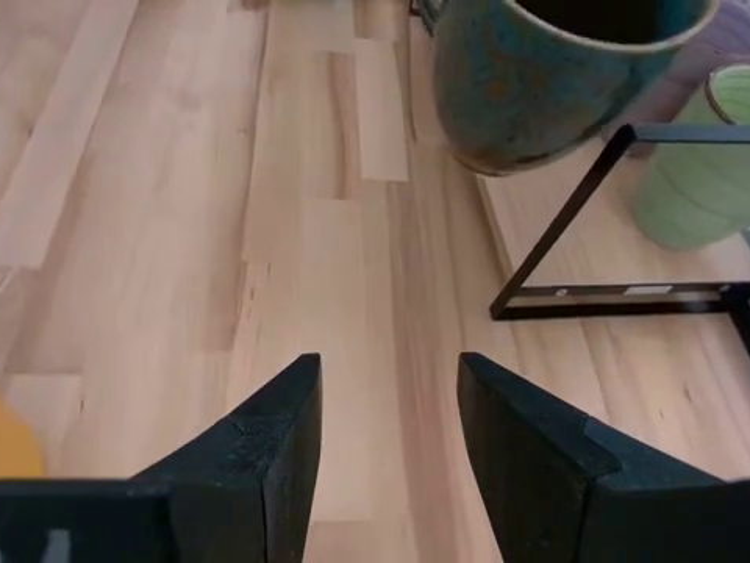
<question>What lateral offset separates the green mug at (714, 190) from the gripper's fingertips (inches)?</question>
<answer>8.5 inches right</answer>
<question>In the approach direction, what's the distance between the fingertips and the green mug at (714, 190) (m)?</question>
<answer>0.217 meters</answer>
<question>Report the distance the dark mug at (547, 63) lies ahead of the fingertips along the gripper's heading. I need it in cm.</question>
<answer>10.1 centimeters</answer>
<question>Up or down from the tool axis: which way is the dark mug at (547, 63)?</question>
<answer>up</answer>
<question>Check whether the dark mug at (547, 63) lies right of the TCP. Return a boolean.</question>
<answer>true</answer>
